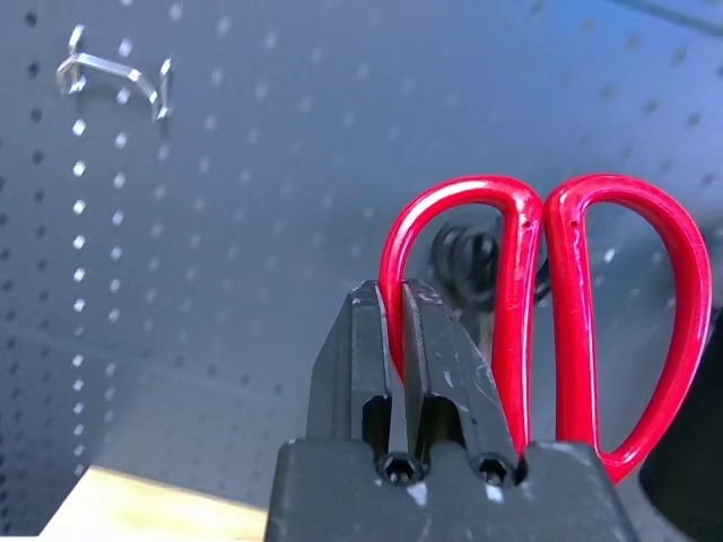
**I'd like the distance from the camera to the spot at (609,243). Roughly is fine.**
I'd estimate 10 inches.

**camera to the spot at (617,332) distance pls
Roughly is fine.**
The depth is 11 inches.

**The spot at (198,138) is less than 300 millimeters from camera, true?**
Yes

